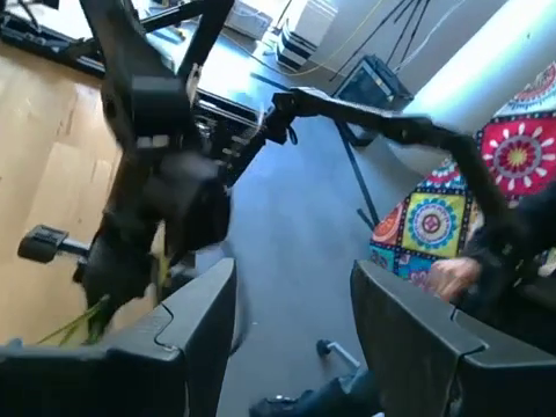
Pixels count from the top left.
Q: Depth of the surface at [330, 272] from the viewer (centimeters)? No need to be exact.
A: 219 cm.
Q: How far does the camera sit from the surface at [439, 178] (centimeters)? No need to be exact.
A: 211 cm.
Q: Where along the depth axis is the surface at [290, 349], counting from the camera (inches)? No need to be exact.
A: 67 in.
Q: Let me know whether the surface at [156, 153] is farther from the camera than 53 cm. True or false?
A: False.
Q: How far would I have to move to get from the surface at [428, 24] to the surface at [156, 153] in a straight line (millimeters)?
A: 3514 mm.
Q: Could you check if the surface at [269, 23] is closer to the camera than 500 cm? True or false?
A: True.
